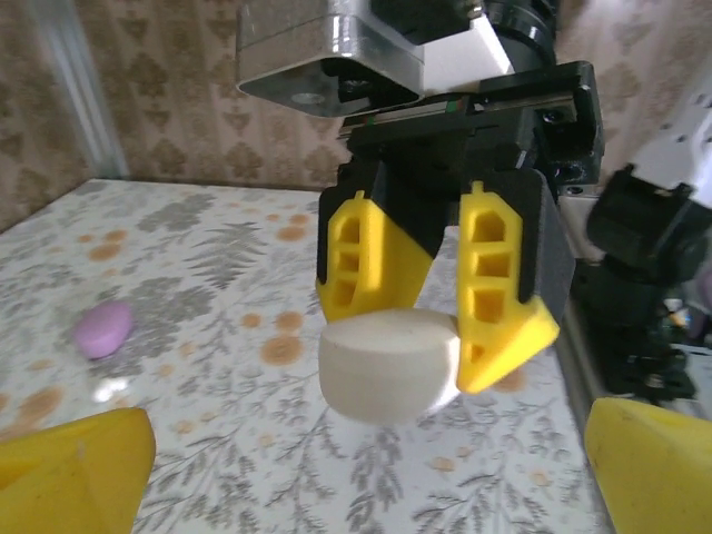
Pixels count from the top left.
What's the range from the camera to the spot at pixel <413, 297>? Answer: Roughly 18.2 cm.
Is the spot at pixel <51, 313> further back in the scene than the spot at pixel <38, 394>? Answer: Yes.
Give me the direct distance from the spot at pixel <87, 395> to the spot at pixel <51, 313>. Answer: Roughly 14.2 cm.
